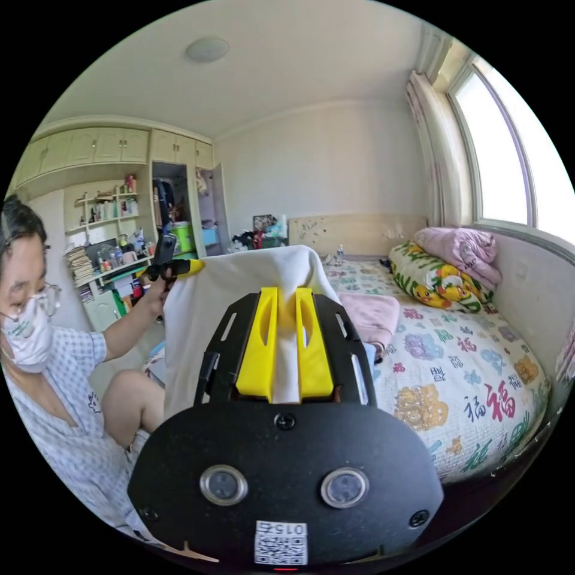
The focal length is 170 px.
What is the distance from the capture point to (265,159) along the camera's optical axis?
2373mm

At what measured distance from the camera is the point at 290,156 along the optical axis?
88.25 inches

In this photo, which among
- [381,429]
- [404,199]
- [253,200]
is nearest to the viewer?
[381,429]

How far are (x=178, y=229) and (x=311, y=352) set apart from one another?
3.241 m

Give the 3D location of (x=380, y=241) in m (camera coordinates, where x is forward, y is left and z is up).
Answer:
(2.205, -1.324, 0.765)

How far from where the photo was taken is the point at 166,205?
7.124ft

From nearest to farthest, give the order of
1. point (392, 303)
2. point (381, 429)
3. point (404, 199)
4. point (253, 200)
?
point (381, 429) < point (392, 303) < point (404, 199) < point (253, 200)

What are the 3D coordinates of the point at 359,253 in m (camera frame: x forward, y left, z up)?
(2.366, -1.049, 0.613)

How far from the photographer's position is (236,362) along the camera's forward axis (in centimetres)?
6.9

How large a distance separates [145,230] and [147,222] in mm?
158

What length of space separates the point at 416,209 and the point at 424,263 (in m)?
1.552

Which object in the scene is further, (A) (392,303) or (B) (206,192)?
(B) (206,192)

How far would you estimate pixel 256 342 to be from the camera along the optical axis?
7.9cm

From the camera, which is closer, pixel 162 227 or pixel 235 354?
pixel 235 354

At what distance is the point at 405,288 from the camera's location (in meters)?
1.141

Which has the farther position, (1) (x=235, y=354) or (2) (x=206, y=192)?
(2) (x=206, y=192)

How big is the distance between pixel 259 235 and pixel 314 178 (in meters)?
1.249

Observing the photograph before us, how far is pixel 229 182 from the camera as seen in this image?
8.935ft

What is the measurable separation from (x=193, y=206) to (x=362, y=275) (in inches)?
116.73

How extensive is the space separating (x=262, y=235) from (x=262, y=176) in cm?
110.6

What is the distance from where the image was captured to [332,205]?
91.76 inches

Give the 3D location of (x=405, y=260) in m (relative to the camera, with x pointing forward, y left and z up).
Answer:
(1.291, -1.034, 0.302)

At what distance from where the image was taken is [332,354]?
0.072 m
